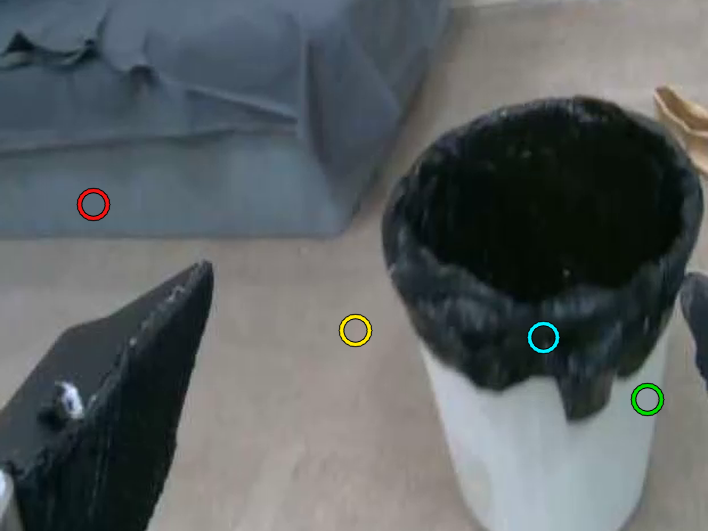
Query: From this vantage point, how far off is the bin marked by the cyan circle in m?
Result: approximately 0.346 meters
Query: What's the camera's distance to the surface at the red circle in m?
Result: approximately 1.159 meters
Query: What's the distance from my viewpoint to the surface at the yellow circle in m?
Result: approximately 0.809 meters
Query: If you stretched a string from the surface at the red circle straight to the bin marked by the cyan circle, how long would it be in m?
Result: approximately 1.041 meters
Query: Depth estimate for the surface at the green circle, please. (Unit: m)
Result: approximately 0.432 meters
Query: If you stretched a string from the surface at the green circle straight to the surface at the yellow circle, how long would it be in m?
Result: approximately 0.441 meters
